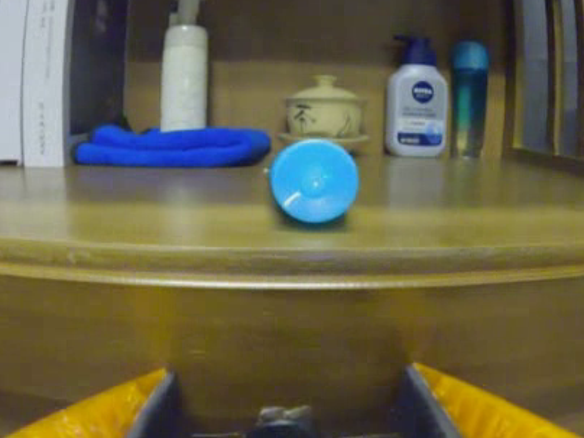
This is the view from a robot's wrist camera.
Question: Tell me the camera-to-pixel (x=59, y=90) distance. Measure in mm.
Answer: 295 millimeters.

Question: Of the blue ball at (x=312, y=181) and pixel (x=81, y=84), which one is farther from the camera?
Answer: Pixel (x=81, y=84).

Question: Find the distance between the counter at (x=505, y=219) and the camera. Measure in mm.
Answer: 179 millimeters.

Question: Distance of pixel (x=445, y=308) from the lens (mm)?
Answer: 136 millimeters.

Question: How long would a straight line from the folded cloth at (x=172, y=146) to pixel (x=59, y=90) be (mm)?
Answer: 99 millimeters.

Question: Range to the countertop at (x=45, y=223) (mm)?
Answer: 152 millimeters.

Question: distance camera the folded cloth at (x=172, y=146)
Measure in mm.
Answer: 329 millimeters.

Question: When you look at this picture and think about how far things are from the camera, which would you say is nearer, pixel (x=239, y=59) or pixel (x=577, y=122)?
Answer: Pixel (x=577, y=122).

